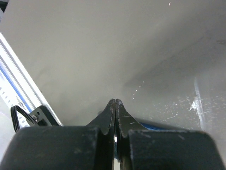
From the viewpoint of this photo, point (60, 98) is 23.1cm away.
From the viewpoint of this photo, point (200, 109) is 14.1cm away.
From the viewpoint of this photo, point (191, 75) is 13.5cm away.
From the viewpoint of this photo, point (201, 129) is 14.7cm away.
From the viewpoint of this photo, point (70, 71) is 20.1cm away.
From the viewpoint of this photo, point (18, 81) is 26.6cm away.
